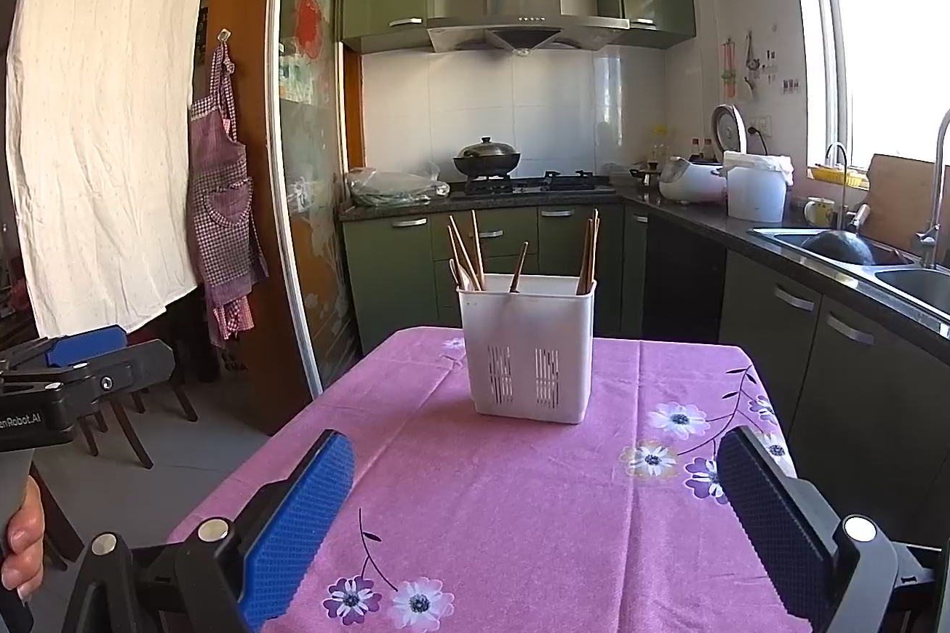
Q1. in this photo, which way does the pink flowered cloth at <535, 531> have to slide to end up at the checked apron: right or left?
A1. left

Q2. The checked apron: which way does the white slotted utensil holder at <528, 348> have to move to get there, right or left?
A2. left

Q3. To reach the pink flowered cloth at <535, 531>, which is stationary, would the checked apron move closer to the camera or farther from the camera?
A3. closer

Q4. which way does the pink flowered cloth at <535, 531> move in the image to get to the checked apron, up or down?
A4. up

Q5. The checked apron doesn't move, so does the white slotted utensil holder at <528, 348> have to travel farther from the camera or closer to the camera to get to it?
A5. farther

